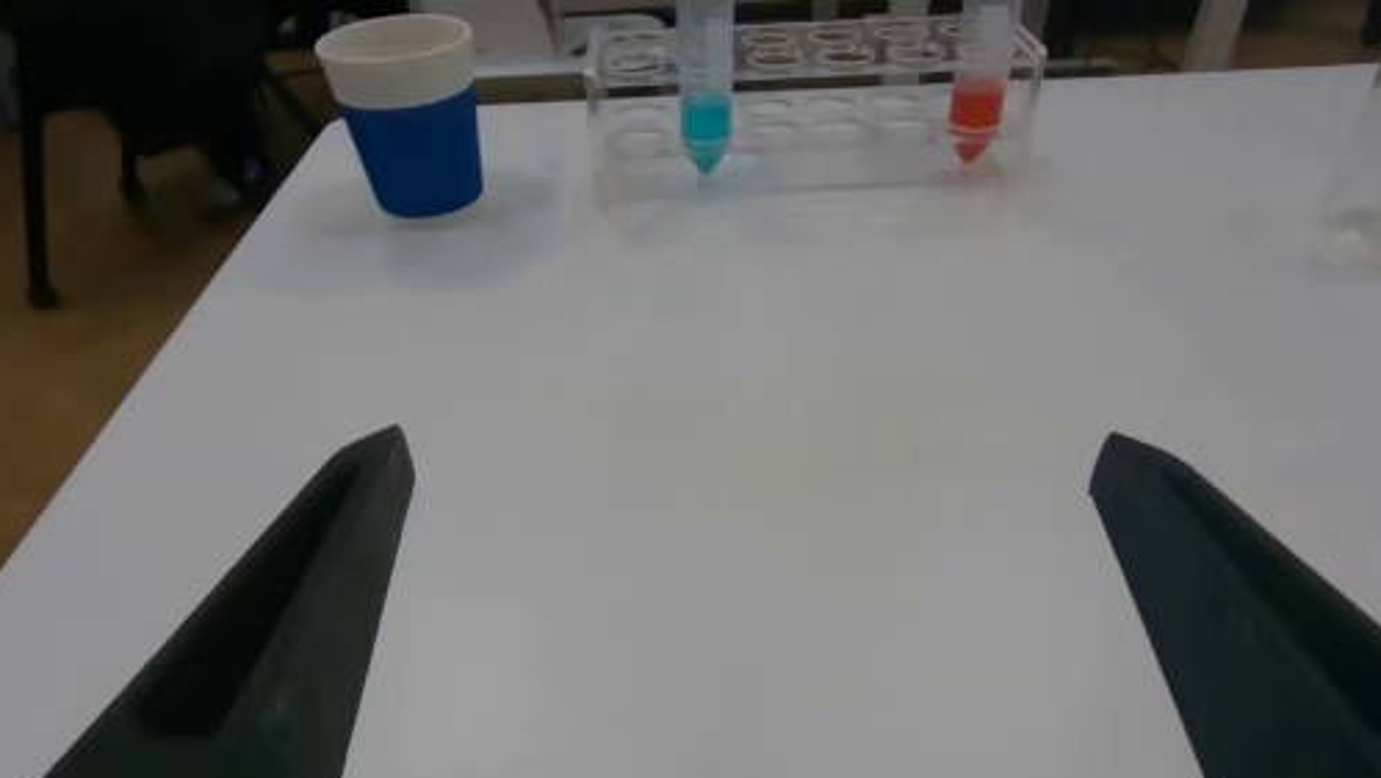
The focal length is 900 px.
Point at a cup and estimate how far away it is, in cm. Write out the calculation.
Position in the image: (430, 153)
Opposite edges: (346, 121), (473, 112)
Apparent size = √((473 − 346)² + (121 − 112)²) = 127 px
True size ≈ 6.3 cm
Depth = focal length × true size / apparent size = 900 × 6.3 / 127 = 44.6 cm
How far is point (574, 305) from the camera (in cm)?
42.2
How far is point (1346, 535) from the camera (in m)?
0.298
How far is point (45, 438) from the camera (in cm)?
155.2
